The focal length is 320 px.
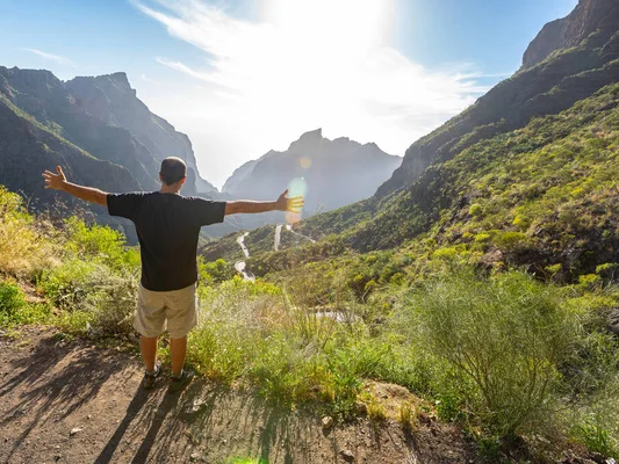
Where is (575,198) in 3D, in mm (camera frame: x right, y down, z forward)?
(13264, -1652, 16442)

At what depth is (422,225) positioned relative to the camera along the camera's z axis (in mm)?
39135

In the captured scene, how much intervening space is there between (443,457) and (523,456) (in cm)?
59

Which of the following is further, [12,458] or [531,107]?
[531,107]

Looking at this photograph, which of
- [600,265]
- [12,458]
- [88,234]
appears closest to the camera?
[12,458]

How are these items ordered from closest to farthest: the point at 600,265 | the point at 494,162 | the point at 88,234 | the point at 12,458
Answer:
the point at 12,458 → the point at 88,234 → the point at 600,265 → the point at 494,162

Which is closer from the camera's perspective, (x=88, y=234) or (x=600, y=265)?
(x=88, y=234)

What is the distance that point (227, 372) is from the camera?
11.1 feet

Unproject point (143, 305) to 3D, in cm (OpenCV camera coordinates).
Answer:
(-162, 72, 301)

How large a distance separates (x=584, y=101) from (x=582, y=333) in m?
56.1

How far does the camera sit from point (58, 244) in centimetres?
751

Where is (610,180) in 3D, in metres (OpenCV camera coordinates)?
(15.29, -2.63, 16.83)

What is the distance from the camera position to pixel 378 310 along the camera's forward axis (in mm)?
5726

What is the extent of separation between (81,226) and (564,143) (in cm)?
3888

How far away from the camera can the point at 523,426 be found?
2.54 metres

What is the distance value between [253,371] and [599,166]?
83.3 feet

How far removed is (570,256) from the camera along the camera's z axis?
511 inches

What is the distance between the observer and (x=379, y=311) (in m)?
5.88

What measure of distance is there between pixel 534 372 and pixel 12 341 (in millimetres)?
5535

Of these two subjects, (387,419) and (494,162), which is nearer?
(387,419)

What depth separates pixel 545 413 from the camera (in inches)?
99.6

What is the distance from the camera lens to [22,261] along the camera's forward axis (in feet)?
17.3

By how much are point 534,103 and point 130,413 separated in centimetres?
6651
